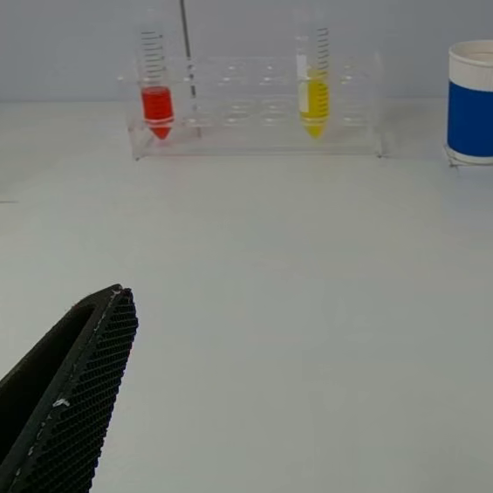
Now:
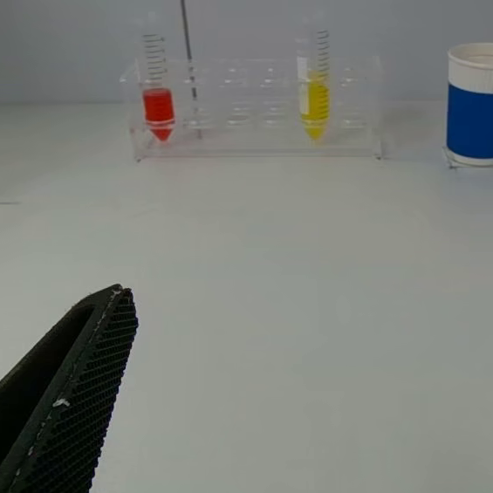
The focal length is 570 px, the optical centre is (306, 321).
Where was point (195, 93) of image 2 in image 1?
[194, 91]
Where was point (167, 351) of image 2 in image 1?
[166, 351]
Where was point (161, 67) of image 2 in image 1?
[160, 65]
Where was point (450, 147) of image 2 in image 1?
[451, 145]
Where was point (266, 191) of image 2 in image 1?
[266, 190]
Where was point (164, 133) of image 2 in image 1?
[163, 131]
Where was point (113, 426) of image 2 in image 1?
[112, 427]
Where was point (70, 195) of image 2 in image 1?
[68, 194]
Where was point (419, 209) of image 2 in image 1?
[419, 208]
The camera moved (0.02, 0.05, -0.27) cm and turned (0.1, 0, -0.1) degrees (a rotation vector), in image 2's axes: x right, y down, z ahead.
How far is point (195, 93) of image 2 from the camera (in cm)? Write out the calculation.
In image 1: (194, 91)
Lens distortion: small
Corrected for the turn = (194, 91) rotated by (-0.1, 0, 0.1) degrees = (194, 92)
Disparity in x = 194 − 195 = -1 px, too small to triangulate
Depth by eye ≈ 67.9 cm
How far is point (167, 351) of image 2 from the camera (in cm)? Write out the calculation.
In image 1: (166, 351)
Lens distortion: small
Corrected for the turn = (166, 351) rotated by (-0.1, 0, 0.1) degrees = (166, 352)
Disparity in x = 166 − 167 = -1 px, too small to triangulate
Depth by eye ≈ 32.7 cm
